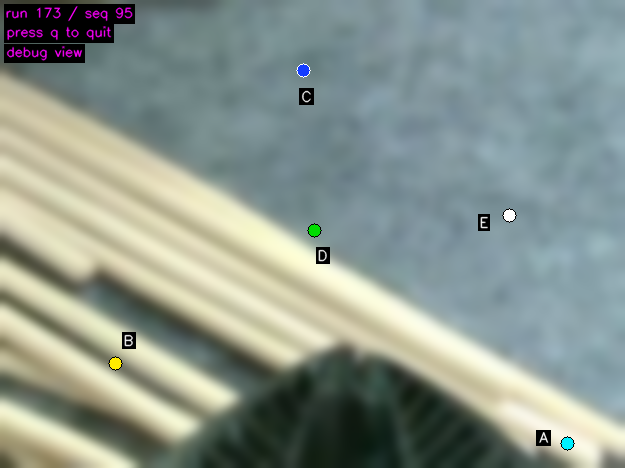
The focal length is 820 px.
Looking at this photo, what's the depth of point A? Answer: 6.0 inches
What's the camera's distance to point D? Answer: 7.0 inches
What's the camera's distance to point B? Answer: 6.7 inches
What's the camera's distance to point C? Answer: 7.7 inches
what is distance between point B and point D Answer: 1.9 inches
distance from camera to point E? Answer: 6.9 inches
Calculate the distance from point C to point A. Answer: 4.1 inches
